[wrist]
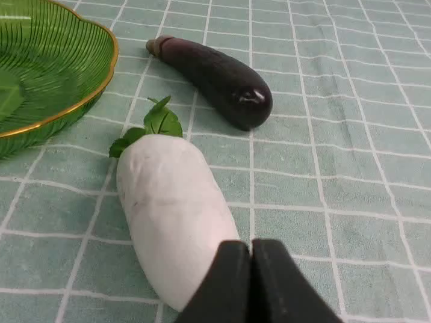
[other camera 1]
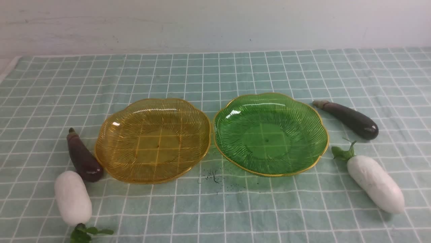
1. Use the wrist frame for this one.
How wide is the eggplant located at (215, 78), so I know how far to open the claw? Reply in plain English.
Somewhere near 0.038 metres.
